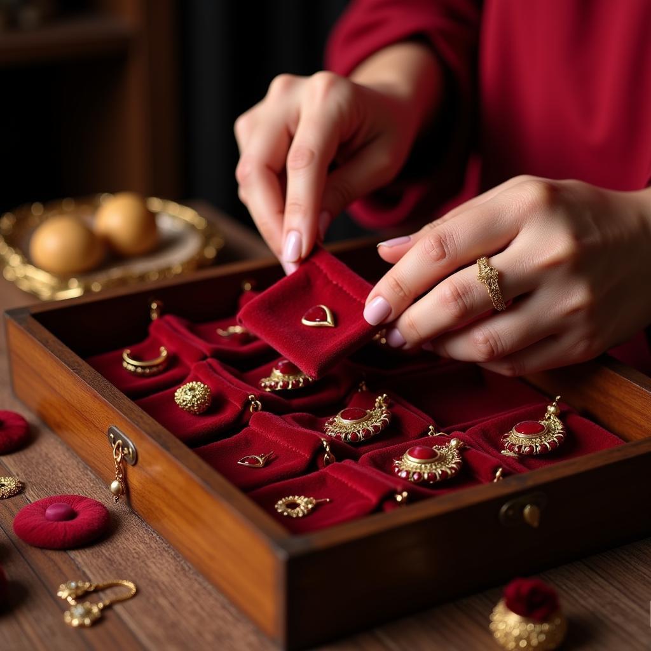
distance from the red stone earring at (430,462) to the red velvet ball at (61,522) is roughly 13.1 centimeters
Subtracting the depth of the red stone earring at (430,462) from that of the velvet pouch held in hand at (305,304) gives 7.8 centimeters.
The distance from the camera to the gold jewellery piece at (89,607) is 48.5 centimeters.
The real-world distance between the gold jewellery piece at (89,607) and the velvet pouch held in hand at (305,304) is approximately 16.2 centimeters.
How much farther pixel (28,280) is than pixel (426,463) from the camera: 20.8 centimeters.
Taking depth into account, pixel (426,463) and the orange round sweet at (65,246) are 28.7 centimeters apart.
